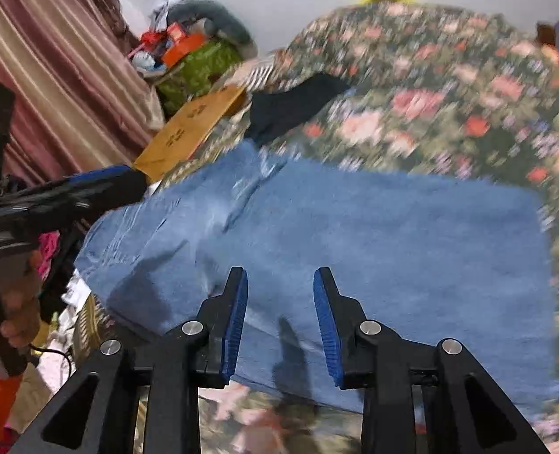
Query: Would you say the surface at (179, 171) lies more than 1000 mm from where the camera is? Return a boolean.
Result: False
Query: Order the surface at (372, 250) and the surface at (294, 235) by distance to the camera: which is closest?
Result: The surface at (372, 250) is closest.
Query: Find the real distance, not the image one, between the surface at (122, 3) and the surface at (294, 235). In millimetres, please.
Result: It comes to 2415 mm.
Query: What's the camera's distance to the surface at (201, 362)? In millimetres, please.
Result: I'd say 67 mm.
Query: Check: the surface at (122, 3) nearer than 500 mm to camera? Return a boolean.
Result: False
Query: Range to the surface at (261, 41)? In millimetres, please.
Result: The surface at (261, 41) sits about 1472 mm away.
